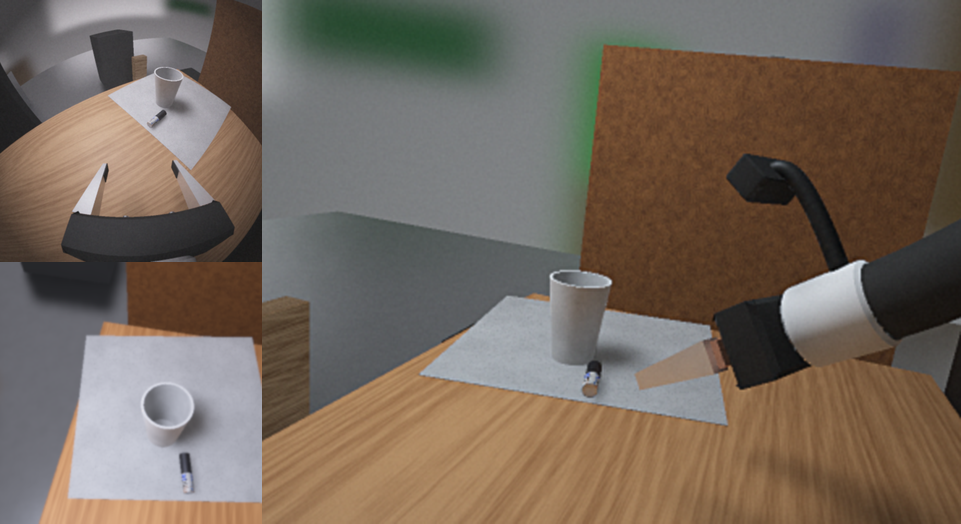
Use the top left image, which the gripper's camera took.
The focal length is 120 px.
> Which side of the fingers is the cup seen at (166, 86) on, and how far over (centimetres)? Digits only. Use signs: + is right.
+7.8
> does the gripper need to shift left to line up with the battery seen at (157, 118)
no
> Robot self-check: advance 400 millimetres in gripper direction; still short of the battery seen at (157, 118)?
no
